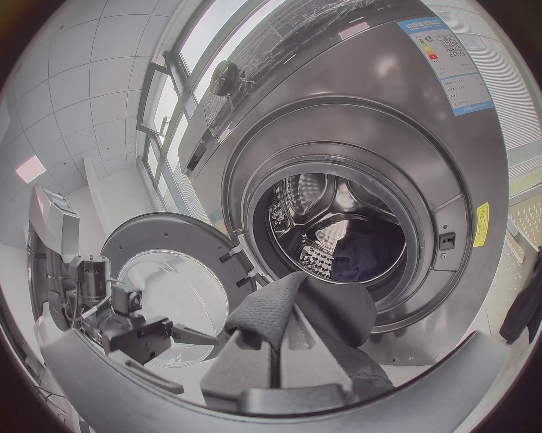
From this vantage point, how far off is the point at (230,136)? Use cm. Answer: About 22.5 centimeters.
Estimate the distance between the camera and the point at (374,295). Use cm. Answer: About 23.1 centimeters.
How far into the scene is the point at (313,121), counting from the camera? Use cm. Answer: About 15.2 centimeters.
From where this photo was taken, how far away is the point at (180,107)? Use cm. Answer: About 137.2 centimeters.
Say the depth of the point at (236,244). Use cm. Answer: About 38.2 centimeters.
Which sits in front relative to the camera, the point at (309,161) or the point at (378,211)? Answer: The point at (309,161).
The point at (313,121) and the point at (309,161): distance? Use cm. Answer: About 5.0 centimeters.
